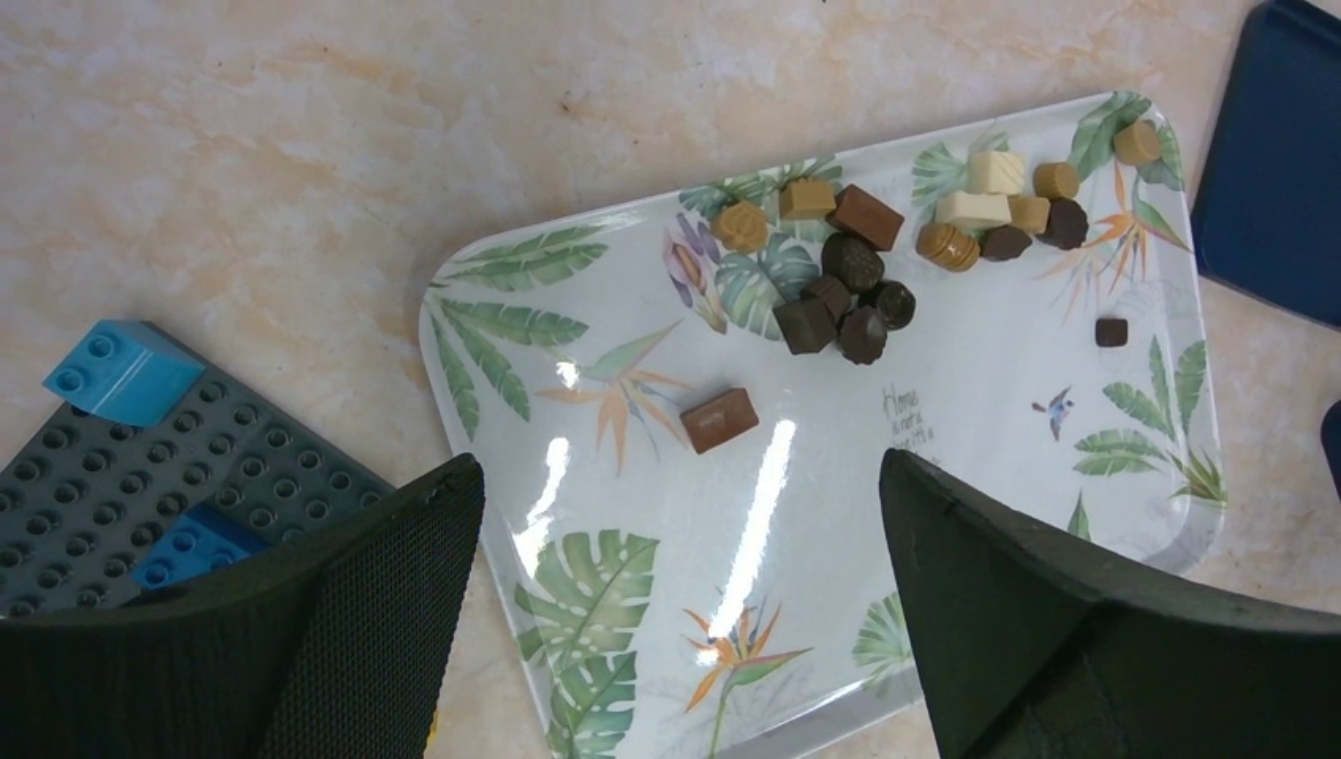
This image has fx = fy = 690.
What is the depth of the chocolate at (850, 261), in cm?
35.0
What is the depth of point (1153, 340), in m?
0.432
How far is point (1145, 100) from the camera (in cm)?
39.8
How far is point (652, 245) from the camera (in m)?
0.339
